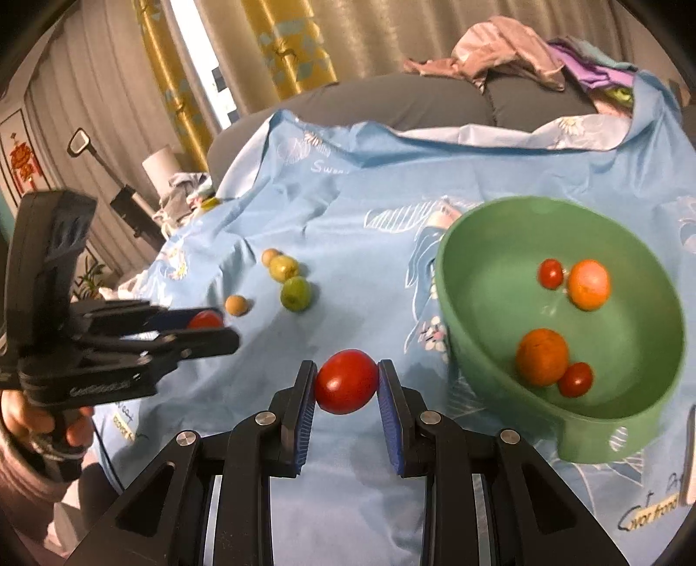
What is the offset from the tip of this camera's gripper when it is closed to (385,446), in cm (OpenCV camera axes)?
(2.1, 4.9, 0.9)

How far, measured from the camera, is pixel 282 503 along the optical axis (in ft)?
0.470

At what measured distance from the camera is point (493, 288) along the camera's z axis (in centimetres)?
21.7

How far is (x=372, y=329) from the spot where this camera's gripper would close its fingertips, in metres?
0.113

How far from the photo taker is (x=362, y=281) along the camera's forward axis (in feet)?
0.939

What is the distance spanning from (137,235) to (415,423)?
1.575m

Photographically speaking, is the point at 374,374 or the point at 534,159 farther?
the point at 534,159

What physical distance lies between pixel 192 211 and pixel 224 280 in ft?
1.802

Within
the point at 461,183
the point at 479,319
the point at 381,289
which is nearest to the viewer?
the point at 479,319

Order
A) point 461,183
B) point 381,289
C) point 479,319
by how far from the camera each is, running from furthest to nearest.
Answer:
point 461,183 → point 381,289 → point 479,319

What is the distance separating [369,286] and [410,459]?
8.73 inches

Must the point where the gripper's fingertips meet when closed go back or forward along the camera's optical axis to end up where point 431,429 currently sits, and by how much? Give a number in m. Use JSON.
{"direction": "back", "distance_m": 0.057}

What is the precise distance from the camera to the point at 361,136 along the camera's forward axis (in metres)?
0.472

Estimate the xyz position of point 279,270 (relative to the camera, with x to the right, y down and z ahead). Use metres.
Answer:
(-0.077, -0.033, 0.303)

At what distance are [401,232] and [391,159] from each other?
292 millimetres

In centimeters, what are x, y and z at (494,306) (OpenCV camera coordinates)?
(13.0, 0.7, 21.0)

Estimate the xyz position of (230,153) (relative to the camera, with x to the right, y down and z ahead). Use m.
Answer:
(-0.319, -0.400, 0.609)

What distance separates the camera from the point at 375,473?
0.423 feet

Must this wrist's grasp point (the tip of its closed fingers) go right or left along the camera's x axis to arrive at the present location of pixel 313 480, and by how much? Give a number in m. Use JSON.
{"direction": "left", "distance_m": 0.023}

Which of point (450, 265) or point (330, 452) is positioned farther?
point (450, 265)

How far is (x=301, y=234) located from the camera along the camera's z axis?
1.140ft

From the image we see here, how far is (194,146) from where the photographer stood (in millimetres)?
965

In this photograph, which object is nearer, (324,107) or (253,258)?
(253,258)

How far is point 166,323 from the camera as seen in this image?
15.7 centimetres

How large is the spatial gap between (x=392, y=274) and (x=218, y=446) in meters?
0.242

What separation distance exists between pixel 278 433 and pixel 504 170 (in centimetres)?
49.4

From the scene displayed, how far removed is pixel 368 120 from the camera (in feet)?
1.559
